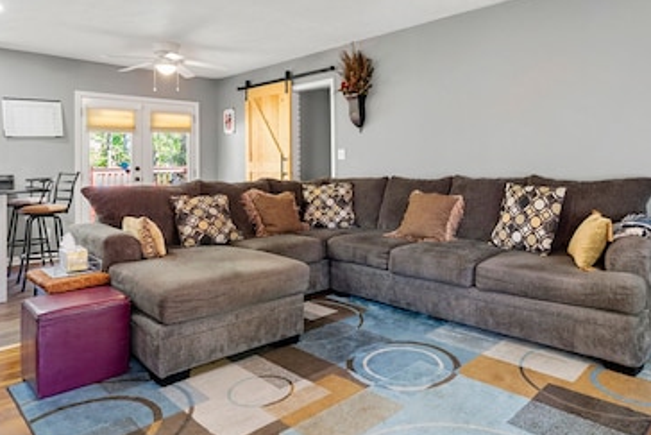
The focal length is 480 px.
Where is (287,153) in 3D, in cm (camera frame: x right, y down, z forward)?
(-49, -90, 648)

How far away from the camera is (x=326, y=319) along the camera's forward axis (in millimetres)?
3642

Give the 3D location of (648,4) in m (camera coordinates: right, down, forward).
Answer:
(2.33, -1.53, 3.08)

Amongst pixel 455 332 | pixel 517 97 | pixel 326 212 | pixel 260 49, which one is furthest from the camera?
pixel 260 49

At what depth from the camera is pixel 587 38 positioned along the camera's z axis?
3416mm

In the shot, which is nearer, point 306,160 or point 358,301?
point 358,301

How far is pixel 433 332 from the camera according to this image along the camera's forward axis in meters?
3.30

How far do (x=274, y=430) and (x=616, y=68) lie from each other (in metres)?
3.32

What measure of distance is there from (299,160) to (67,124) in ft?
9.86

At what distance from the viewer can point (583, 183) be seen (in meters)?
3.35

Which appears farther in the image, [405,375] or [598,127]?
[598,127]

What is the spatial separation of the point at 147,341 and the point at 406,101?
3381 millimetres

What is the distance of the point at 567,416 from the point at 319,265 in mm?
2366

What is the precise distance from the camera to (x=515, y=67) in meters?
3.91

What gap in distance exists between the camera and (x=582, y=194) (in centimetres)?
332

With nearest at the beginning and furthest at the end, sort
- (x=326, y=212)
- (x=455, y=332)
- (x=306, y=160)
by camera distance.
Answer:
(x=455, y=332)
(x=326, y=212)
(x=306, y=160)

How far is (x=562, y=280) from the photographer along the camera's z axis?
274 centimetres

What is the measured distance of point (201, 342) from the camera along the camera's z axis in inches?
109

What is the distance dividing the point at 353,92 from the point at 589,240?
3160mm

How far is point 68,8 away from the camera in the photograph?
4.29 meters

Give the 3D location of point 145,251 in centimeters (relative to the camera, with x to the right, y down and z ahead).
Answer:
(-117, 20, 332)

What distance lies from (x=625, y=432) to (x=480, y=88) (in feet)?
9.91

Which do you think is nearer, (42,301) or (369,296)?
(42,301)
